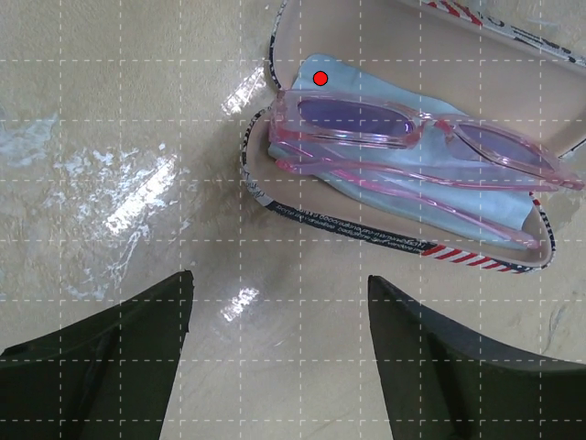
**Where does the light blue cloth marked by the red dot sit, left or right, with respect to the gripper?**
right

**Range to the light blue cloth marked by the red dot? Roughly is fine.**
174mm

